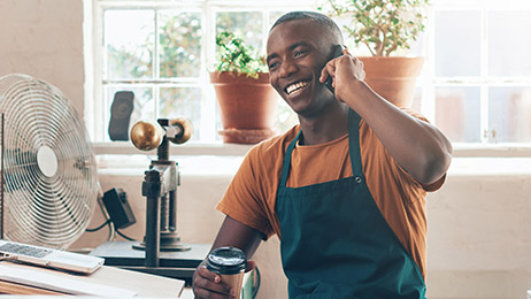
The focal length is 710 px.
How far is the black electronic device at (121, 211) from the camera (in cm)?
238.7
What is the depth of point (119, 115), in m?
2.713
